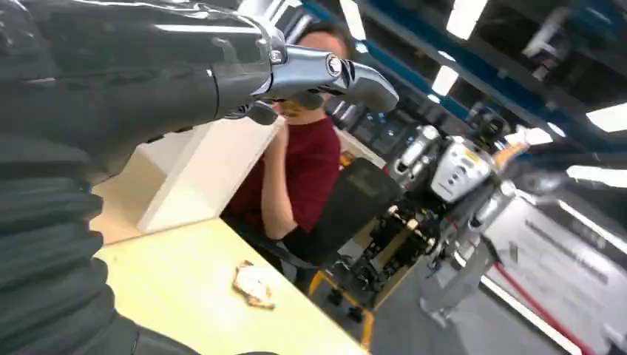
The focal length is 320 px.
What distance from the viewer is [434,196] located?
1.68m

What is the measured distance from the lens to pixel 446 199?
1619 millimetres

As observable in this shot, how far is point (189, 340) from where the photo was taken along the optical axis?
354 mm

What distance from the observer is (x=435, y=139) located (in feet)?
5.42

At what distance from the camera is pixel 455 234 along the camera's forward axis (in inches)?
64.96

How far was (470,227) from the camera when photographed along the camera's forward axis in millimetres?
1620

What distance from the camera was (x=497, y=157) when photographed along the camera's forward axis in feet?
5.08

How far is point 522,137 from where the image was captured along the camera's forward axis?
153.9 centimetres

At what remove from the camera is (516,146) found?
1.54m
